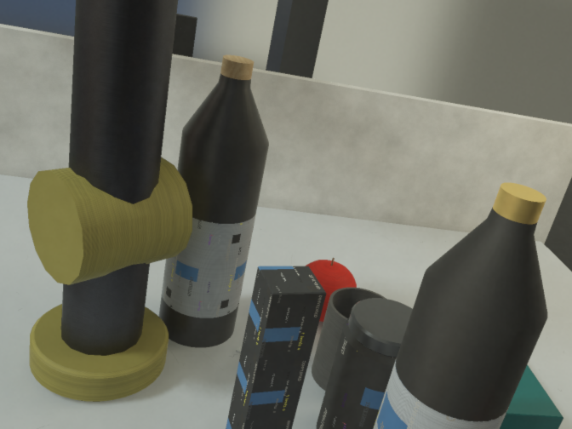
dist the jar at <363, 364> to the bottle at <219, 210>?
208 mm.
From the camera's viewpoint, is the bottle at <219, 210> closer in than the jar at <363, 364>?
No.
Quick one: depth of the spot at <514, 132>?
1054 mm.
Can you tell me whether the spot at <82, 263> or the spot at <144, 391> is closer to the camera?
The spot at <82, 263>.
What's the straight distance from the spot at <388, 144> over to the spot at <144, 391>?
605 mm.
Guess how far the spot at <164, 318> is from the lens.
687 mm.
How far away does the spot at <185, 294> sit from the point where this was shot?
657 mm.
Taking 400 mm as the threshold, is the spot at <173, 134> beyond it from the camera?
Yes.
